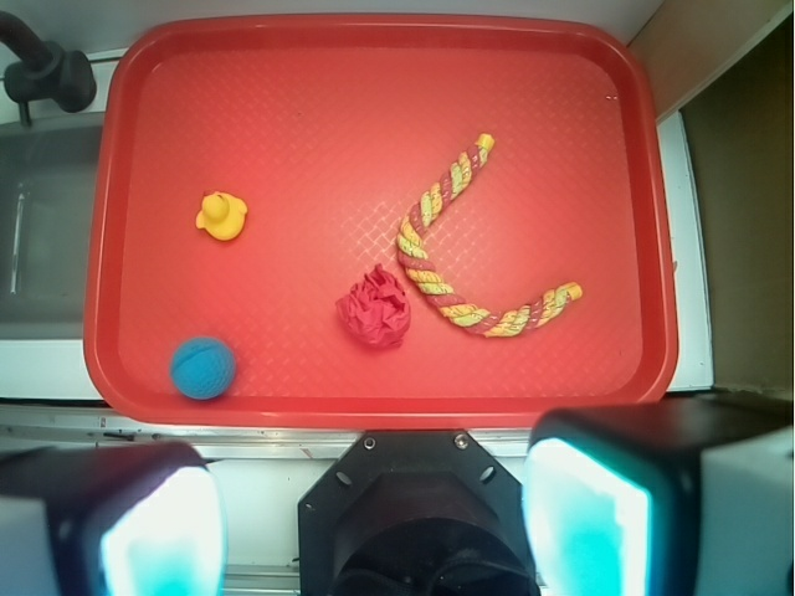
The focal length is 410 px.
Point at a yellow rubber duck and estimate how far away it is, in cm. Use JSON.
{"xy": [220, 215], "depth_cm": 27.3}
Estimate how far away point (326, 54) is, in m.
0.301
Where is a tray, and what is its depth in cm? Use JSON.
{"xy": [372, 51], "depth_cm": 30.2}
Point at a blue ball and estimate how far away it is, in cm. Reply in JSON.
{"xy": [203, 368], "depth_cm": 24.7}
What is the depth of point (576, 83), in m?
0.304
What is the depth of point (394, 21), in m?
0.295
